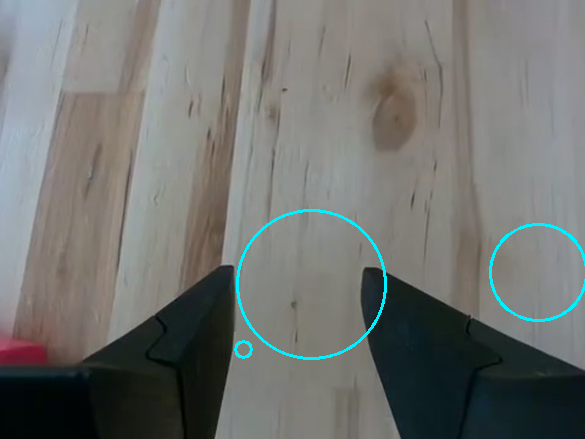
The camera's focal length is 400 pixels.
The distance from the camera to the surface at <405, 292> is 9.0 cm.
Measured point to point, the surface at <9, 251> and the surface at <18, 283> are 1.6 cm apart.
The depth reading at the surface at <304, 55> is 17.5 cm.
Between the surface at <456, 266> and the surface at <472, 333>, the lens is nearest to the surface at <472, 333>.
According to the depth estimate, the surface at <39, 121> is 17.7 cm from the camera.
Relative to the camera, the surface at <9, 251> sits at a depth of 16.6 cm.
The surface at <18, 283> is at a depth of 16.3 cm.
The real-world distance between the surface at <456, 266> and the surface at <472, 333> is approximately 8.8 cm.
